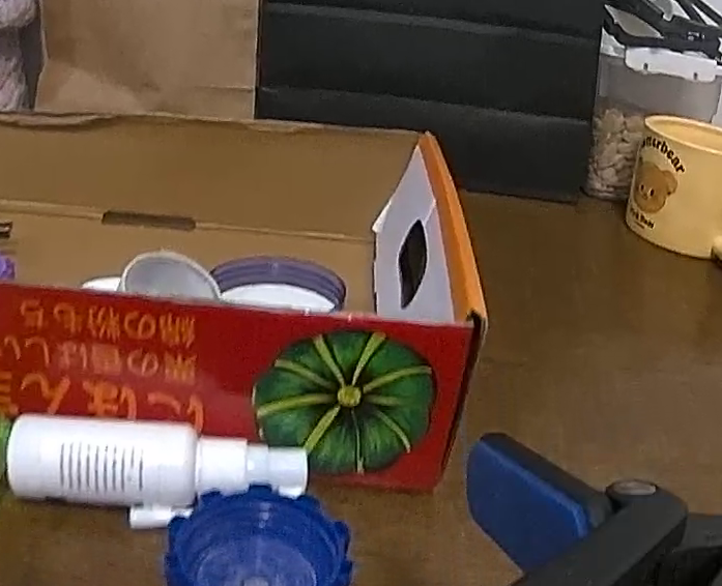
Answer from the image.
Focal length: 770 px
the spot at x=134, y=570 depth	0.220 m.
depth of the spot at x=481, y=506	0.135 m.
closer to camera (the spot at x=370, y=191 vs the spot at x=669, y=387)	The spot at x=669, y=387.
the spot at x=619, y=582 vs the spot at x=606, y=392 nearer camera	The spot at x=619, y=582.
